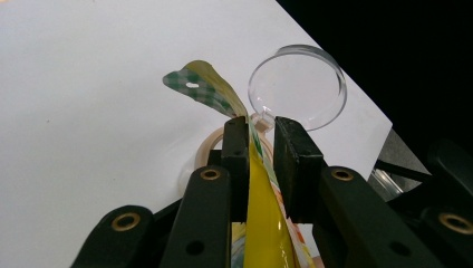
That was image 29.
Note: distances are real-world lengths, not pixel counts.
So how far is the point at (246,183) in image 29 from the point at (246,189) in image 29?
0.2 centimeters.
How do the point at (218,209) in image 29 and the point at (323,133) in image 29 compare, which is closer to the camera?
The point at (218,209) in image 29.
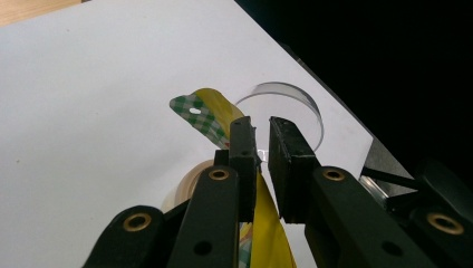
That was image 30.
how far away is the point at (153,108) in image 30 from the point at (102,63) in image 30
8.8 centimeters.
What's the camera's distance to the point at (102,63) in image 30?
31.5 centimeters.
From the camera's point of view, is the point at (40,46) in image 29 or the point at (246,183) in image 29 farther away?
The point at (40,46) in image 29.
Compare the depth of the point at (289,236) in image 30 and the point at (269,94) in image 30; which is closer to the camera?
The point at (269,94) in image 30.
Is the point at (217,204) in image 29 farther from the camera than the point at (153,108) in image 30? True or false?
False.
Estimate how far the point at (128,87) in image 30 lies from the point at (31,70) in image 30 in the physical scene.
10.2 centimeters.
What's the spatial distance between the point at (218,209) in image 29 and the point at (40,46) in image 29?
32.7 centimeters.
